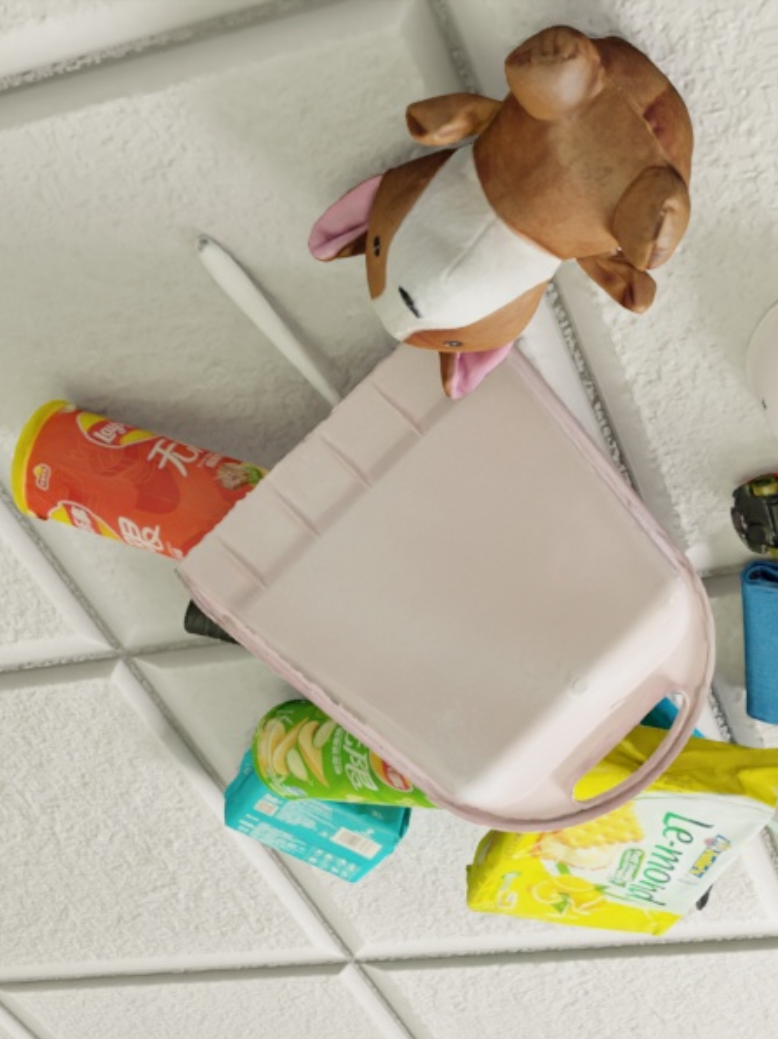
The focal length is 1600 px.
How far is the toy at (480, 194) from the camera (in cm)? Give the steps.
Edges: (318, 260), (658, 68)
Real size ~ 18.6 cm
Size in the image = sqrt((658 - 318)**2 + (260 - 68)**2) = 390 px
Distance = focal length * real size / size in the image = 1600 * 18.6 / 390 = 76.3 cm
